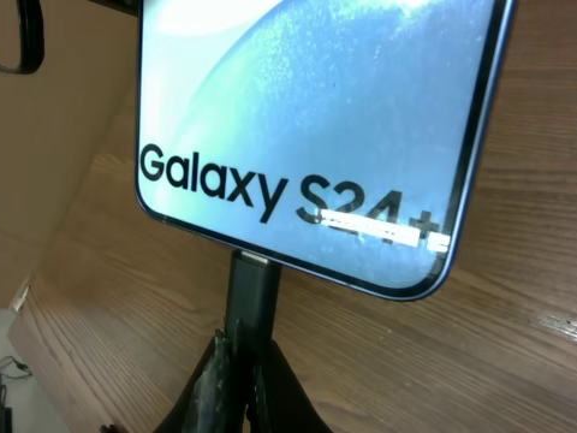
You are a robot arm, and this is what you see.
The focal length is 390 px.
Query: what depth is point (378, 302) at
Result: 40.4 cm
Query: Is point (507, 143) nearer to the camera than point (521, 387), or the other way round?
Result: point (521, 387)
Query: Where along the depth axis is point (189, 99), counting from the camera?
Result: 8.1 cm
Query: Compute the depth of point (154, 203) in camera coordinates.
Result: 8.8 cm
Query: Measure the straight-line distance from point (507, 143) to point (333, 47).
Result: 38.7 cm
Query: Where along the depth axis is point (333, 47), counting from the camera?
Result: 6.8 cm
